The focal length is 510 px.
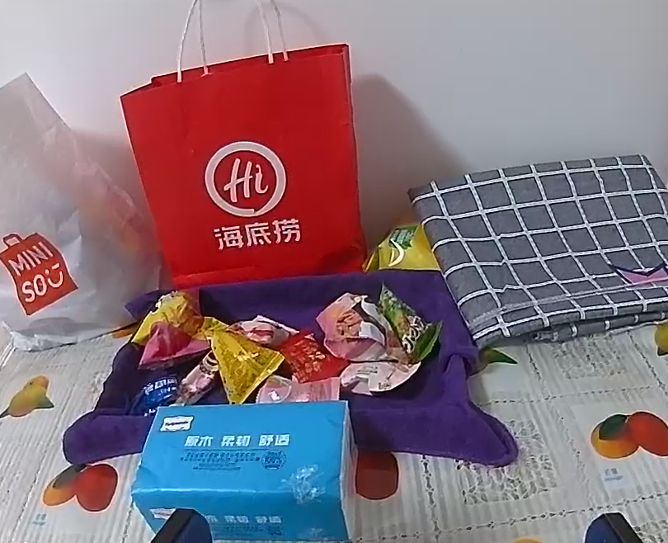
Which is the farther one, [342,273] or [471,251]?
[342,273]

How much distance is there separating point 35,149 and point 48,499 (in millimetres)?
343

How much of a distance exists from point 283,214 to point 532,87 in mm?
353

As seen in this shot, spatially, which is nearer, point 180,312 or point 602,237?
point 180,312

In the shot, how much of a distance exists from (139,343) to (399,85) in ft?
1.382

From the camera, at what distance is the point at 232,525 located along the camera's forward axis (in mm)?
319

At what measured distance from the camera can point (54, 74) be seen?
1.874 ft

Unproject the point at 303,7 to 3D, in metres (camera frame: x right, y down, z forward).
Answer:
(-0.045, -0.320, 0.552)

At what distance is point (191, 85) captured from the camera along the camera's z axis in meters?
0.466

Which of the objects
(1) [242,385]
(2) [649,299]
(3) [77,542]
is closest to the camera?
(3) [77,542]

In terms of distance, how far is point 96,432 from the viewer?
0.403m

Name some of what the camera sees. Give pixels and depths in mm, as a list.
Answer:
- blue tissue pack [249,469]: 315 mm
- folded grey checked cloth [562,243]: 548 mm
- grey Miniso plastic bag [30,238]: 500 mm
- red paper bag [245,172]: 513 mm
- purple towel [439,424]: 367 mm
- yellow-green packet [402,251]: 569 mm

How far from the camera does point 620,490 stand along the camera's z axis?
0.315 meters

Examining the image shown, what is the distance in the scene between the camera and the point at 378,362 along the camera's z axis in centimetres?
44.7

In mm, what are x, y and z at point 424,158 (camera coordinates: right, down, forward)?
(112, -149, 640)

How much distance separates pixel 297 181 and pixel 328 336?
0.165 meters

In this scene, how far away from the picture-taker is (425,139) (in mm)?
630

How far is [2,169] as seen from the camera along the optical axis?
439 millimetres
